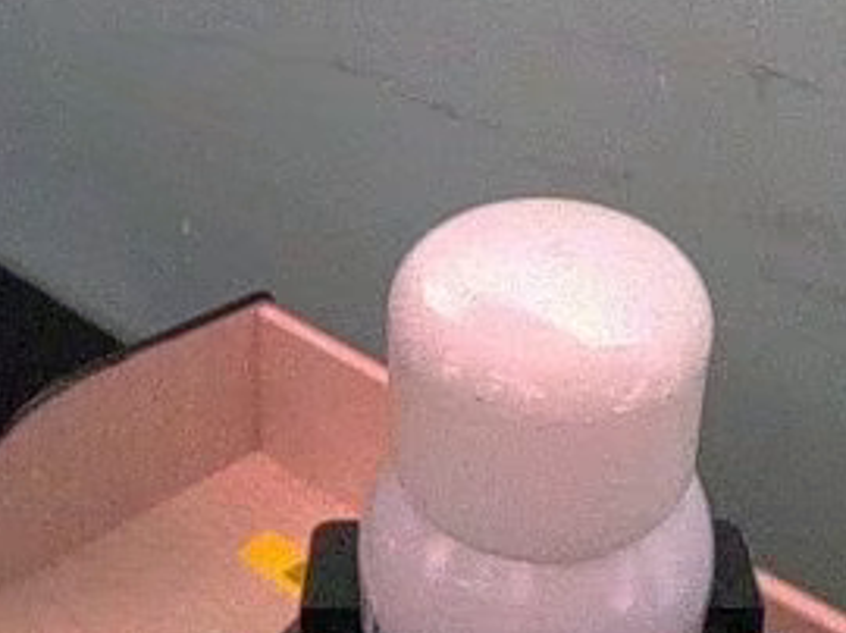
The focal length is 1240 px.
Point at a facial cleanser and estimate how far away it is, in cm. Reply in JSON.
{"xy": [534, 474], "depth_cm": 11.9}
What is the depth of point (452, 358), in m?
0.12
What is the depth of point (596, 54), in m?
0.39
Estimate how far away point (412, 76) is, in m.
0.44
